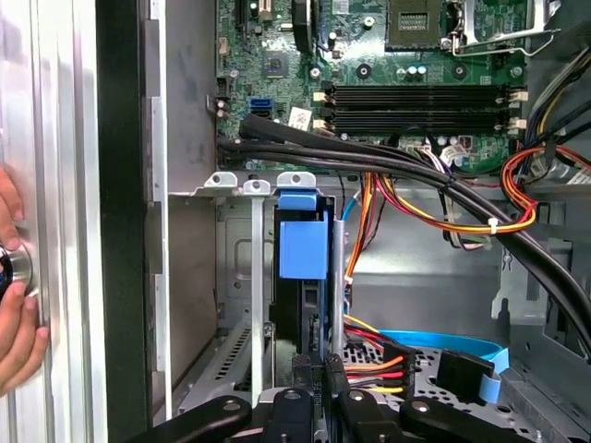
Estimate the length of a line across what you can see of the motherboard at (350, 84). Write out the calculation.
True size ≈ 23.2 cm
Edges: (218, 82), (518, 87)
Size in the image = sqrt((518 - 218)^2 + (87 - 82)^2) = 300 px
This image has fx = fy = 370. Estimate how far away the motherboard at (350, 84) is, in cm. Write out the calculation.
Distance from the camera = focal length * true size / size in the image = 370 * 23.2 / 300 = 28.6 cm
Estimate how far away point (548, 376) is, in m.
0.250
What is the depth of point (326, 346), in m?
0.176
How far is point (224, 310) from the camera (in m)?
0.328
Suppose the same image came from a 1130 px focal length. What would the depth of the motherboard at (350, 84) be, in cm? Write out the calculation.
Distance from the camera = focal length * true size / size in the image = 1130 * 23.2 / 300 = 87.4 cm
